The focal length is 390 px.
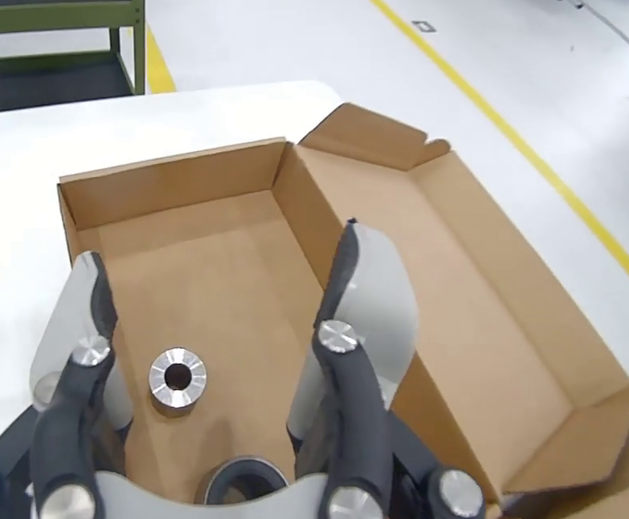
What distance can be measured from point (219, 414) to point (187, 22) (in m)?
1.795

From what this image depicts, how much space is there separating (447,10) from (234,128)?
2.379 m

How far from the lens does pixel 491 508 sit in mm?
248

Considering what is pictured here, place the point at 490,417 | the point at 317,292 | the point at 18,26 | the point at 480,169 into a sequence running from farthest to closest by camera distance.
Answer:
the point at 480,169 > the point at 18,26 > the point at 317,292 > the point at 490,417

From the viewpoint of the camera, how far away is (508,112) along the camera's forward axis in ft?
5.970

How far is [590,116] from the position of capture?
201.7 centimetres

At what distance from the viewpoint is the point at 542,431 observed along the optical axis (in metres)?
0.342

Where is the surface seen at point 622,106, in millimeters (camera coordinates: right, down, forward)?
(1577, -787, 2186)

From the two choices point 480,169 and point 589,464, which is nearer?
point 589,464

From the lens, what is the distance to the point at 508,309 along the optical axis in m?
0.433

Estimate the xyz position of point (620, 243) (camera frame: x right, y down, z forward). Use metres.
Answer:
(1.085, -0.057, 1.548)

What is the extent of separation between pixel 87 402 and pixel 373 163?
0.414 m

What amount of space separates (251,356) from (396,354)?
0.751 feet

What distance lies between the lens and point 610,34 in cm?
277.8

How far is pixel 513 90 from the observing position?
1.942 meters

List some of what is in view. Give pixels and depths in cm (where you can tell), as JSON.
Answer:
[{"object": "silver bushing", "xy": [178, 381], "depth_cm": 26.6}, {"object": "dark ring", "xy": [243, 479]}]

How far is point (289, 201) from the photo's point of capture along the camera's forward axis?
381 mm

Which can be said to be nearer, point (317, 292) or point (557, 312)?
point (317, 292)
